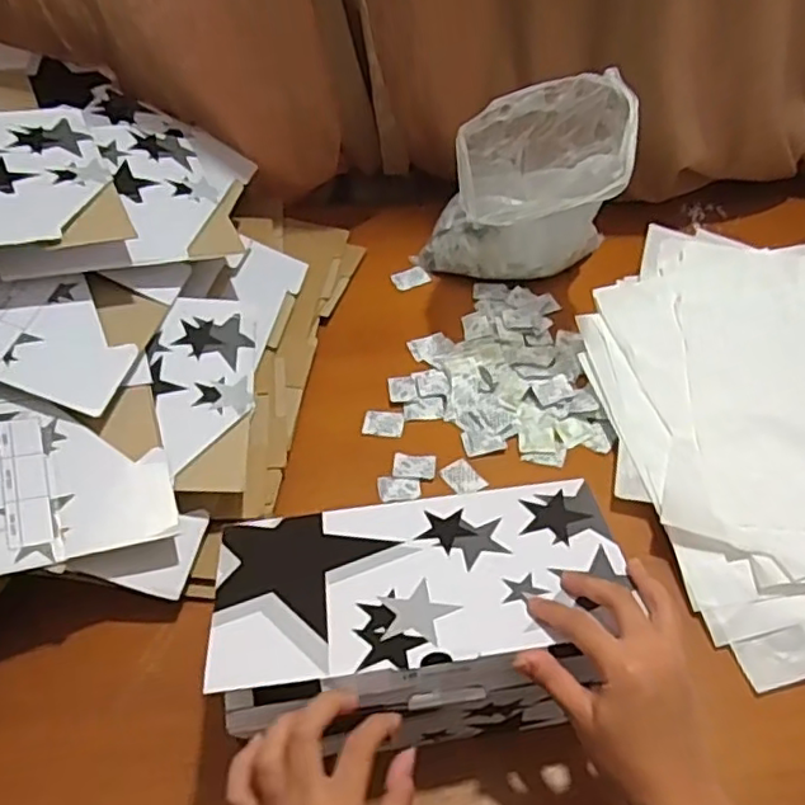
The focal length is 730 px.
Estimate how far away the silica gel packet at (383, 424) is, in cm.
72.8
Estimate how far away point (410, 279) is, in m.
0.856
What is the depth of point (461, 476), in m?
0.679
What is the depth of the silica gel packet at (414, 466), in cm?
69.0
